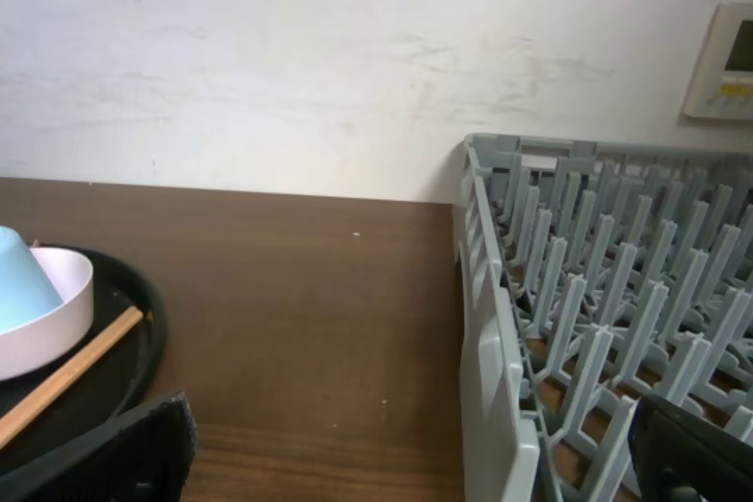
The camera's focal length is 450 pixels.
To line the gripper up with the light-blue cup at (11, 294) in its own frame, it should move 0.268m left and 0.083m down.
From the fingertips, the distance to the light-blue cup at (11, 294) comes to 0.338m.
